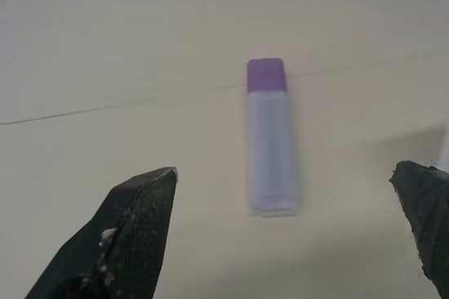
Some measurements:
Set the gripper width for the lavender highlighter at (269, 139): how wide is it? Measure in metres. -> About 0.029m
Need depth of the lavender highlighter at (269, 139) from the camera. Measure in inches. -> About 7.6in
